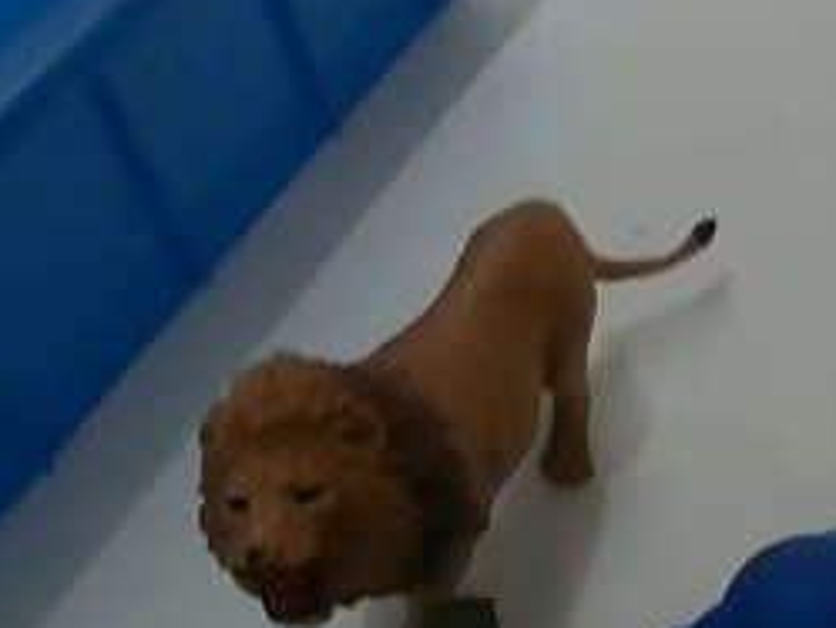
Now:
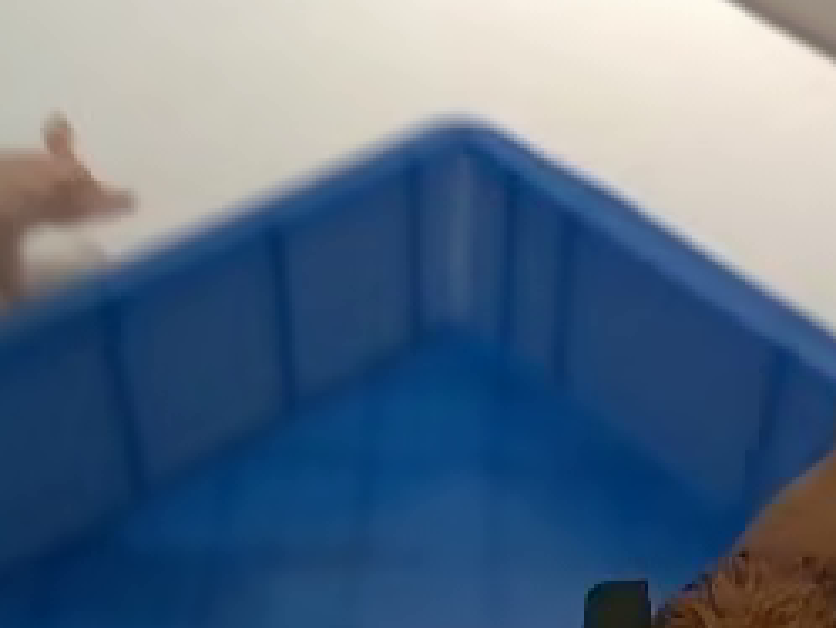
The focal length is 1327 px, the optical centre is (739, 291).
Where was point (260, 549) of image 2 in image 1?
out of view
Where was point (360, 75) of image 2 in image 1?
out of view
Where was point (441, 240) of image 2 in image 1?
out of view
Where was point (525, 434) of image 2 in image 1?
out of view
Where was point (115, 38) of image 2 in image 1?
out of view
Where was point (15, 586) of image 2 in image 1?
out of view
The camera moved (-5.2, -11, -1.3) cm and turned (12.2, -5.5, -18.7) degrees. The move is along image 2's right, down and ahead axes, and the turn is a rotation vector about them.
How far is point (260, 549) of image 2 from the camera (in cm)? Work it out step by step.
Same point in image 1: out of view, so can't triangulate
Depth by eye ~ 33.7 cm
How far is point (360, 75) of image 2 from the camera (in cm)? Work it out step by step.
Same point in image 1: out of view, so can't triangulate
Depth by eye ~ 52.3 cm
